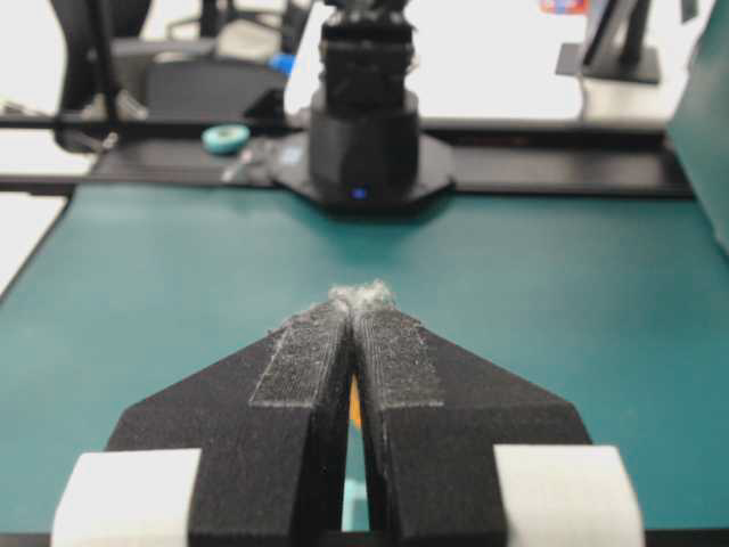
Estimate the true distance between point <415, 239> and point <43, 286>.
366 millimeters.
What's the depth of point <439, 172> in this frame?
864 millimeters.
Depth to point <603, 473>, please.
78 millimeters.
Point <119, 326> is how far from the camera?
633 millimeters.
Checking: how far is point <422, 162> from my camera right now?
885 millimeters.
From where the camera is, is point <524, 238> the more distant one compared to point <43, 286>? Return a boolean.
True
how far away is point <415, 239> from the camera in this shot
780 millimeters.
